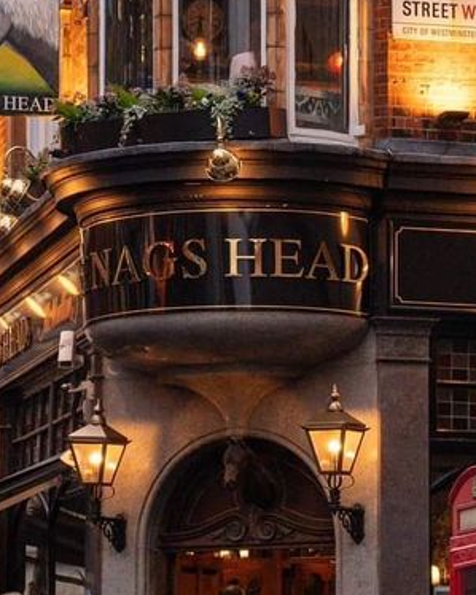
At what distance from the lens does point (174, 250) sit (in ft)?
73.4

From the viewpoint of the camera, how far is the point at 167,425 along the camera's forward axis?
932 inches

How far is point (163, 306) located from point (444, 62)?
315 centimetres

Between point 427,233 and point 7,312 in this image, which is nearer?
point 427,233

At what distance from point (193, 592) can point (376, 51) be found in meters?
4.91

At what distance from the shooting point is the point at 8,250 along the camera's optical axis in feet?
89.6

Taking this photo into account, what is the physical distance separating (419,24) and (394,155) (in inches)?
49.8

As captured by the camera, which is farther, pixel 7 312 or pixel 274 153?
pixel 7 312

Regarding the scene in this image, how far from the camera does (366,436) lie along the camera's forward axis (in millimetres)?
22650

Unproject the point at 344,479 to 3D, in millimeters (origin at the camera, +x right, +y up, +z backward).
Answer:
(860, -1469, -22600)

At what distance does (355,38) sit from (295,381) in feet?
9.43

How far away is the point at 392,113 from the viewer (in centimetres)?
2281

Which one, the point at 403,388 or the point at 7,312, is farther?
the point at 7,312

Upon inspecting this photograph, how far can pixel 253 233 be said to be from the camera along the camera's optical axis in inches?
872

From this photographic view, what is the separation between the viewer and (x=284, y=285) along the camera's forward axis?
22173 mm

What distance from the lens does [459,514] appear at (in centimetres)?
1617

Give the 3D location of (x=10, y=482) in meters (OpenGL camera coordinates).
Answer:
(-2.10, -1.71, -25.99)

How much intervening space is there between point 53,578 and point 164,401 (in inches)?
137

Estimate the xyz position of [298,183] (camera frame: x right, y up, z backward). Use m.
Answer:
(0.48, 0.90, -22.14)

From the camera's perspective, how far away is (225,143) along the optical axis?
22.0m

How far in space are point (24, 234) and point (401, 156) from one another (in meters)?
5.19
